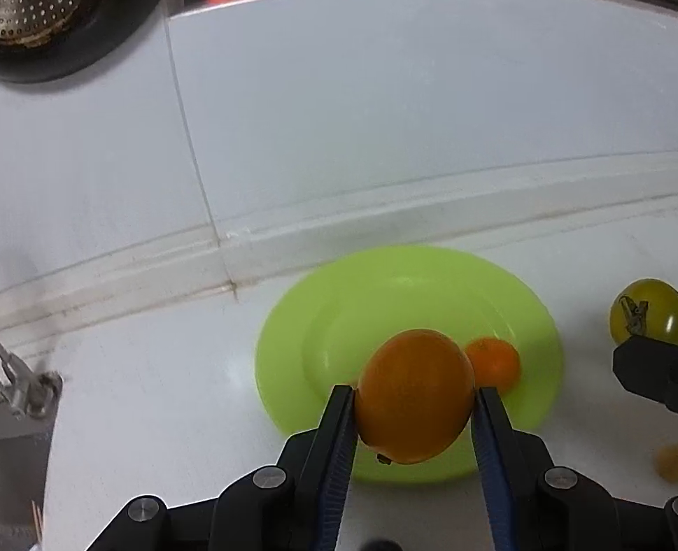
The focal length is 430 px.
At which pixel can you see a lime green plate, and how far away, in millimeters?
(350, 318), 338 millimeters

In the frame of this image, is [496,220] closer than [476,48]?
No

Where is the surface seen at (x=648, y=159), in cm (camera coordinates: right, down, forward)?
(37.5, -15.1, 41.6)

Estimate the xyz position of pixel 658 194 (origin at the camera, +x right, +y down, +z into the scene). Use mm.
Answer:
(407, -111, 437)

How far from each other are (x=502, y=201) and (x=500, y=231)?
0.03 meters

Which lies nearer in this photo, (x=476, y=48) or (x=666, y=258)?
(x=476, y=48)

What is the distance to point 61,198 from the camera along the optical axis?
322 mm

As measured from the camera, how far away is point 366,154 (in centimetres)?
36.4

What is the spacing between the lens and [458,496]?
0.22 meters

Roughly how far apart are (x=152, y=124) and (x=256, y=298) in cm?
17.6

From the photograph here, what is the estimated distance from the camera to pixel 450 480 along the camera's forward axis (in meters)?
0.23

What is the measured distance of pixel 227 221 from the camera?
0.38 metres

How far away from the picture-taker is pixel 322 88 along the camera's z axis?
0.32 meters

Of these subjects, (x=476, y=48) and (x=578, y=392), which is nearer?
(x=578, y=392)

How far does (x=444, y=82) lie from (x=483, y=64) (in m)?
0.04

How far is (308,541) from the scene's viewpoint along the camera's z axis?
6.4 centimetres

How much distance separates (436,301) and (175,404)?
223 millimetres

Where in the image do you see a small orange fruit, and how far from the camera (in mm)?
(493, 363), 249 mm

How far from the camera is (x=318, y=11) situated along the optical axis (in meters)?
0.28
